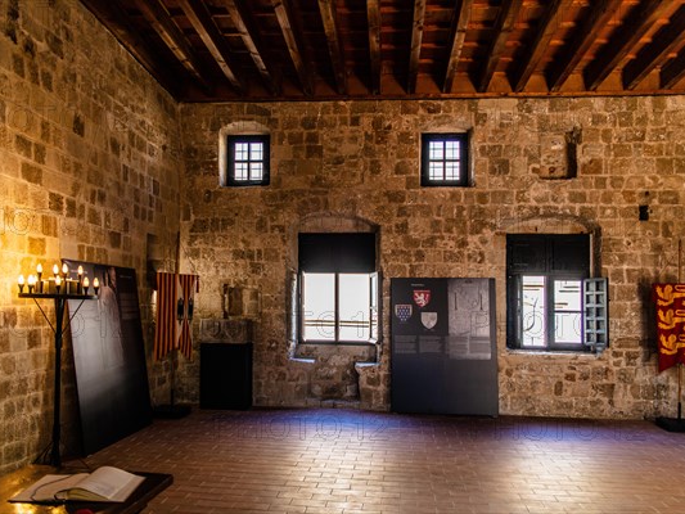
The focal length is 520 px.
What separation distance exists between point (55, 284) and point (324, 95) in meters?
4.65

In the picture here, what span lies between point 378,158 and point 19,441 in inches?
215

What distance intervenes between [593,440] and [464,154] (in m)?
4.17

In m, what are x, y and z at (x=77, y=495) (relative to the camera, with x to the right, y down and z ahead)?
(-1.11, 1.00, 2.18)

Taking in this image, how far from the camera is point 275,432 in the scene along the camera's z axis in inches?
245

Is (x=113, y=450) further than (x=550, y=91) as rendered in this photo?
No

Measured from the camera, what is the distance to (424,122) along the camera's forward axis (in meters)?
7.61

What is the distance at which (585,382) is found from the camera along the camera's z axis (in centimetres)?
721

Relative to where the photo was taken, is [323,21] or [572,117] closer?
[323,21]

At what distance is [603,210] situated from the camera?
733 centimetres

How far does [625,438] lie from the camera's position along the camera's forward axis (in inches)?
243

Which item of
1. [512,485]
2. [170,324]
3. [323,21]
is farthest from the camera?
[170,324]

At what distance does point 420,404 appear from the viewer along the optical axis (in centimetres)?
726

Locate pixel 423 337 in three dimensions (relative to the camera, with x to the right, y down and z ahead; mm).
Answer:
(1138, 1129, 7362)

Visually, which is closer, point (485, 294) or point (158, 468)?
point (158, 468)

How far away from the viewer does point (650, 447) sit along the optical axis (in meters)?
5.84

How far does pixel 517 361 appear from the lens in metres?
7.29

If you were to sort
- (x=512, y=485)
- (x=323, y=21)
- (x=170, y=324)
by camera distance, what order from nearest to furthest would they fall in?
(x=512, y=485) < (x=323, y=21) < (x=170, y=324)

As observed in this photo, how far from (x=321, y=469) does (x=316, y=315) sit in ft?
10.5

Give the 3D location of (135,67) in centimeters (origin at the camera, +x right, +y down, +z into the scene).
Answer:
(-260, -238, 657)

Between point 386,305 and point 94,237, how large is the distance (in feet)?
12.8

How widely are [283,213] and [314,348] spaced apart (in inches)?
80.9

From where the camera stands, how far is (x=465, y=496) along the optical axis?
435 centimetres
